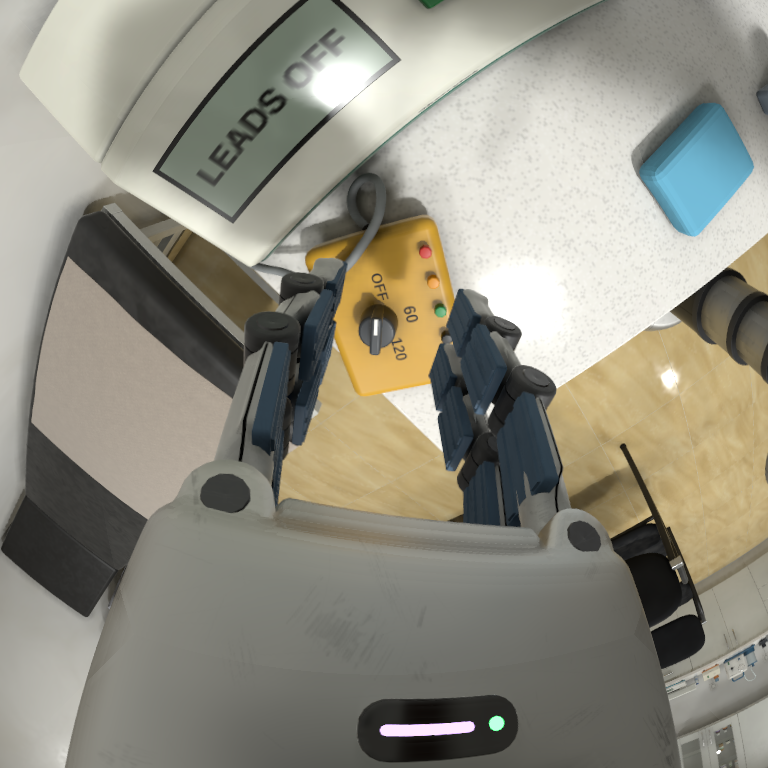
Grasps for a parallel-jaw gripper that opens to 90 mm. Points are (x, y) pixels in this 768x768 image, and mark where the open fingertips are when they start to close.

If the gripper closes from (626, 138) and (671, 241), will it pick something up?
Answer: No

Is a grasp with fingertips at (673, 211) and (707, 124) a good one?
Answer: No

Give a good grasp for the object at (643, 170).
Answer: [[642, 141], [681, 242]]

